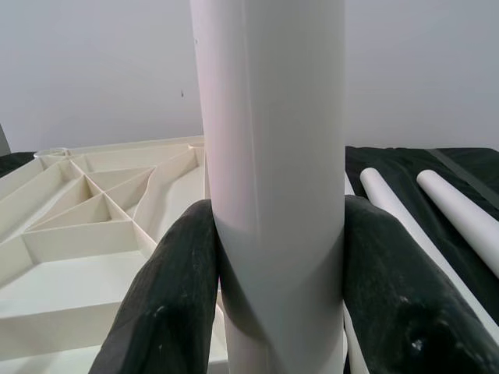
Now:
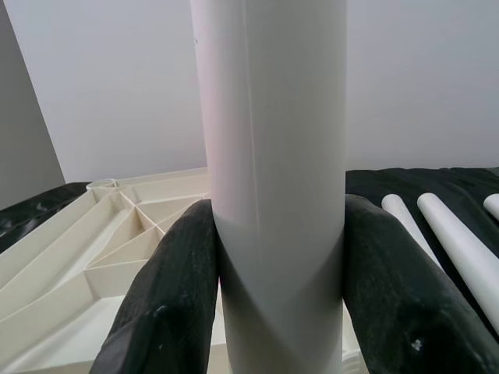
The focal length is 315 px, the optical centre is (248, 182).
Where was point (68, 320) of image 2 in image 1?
[3, 284]
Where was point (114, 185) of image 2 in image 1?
[65, 153]
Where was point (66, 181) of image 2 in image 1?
[12, 150]
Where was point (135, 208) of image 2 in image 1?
[84, 176]
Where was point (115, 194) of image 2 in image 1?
[65, 162]
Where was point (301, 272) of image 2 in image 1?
moved
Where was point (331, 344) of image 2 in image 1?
on the gripper
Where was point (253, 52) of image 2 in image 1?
moved
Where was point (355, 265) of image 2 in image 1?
on the gripper
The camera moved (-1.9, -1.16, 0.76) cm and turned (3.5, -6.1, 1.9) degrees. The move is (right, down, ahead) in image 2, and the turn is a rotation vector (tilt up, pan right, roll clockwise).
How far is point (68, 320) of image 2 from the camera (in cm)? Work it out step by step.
Same point in image 1: (3, 284)
Lens distortion: small
Without the rotation = (3, 284) rotated by (-3.5, 6.1, -1.9) degrees = (52, 305)
Parallax in x = 52 - 68 = -16 px
Pixels from centre = 52 - 248 = -196 px
Depth = (focal length × move right - pixels from centre × move ahead) / parallax = (315 × (-1.9) - (-196) × 0.76) / (-16) = (-598.5 - (-148.96)) / (-16) = -449.54 / (-16) = 28.1 cm
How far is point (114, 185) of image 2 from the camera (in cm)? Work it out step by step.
Same point in image 1: (65, 153)
Lens distortion: small
Without the rotation = (65, 153) rotated by (-3.5, 6.1, -1.9) degrees = (107, 179)
Parallax in x = 107 - 114 = -7 px, too small to triangulate
Estimated depth ≈ 57.9 cm
